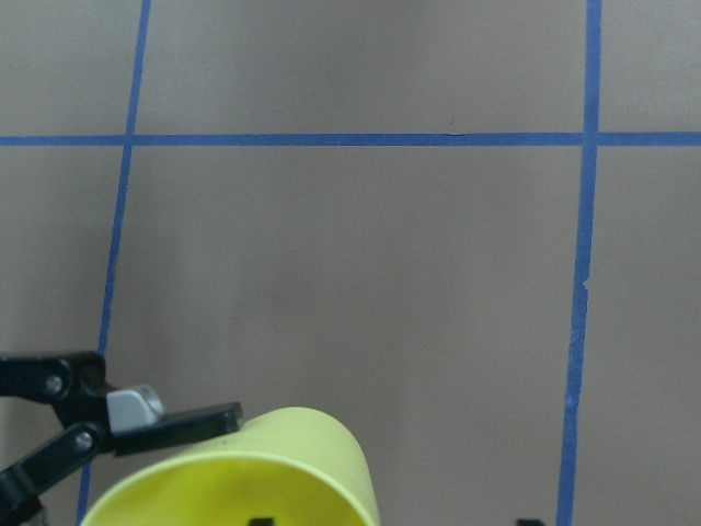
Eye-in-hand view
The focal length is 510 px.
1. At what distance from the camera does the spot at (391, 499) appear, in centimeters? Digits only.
37.8
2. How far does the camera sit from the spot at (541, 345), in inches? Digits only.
14.1
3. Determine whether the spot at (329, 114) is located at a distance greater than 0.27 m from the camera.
yes
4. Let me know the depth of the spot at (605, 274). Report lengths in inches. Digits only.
13.9
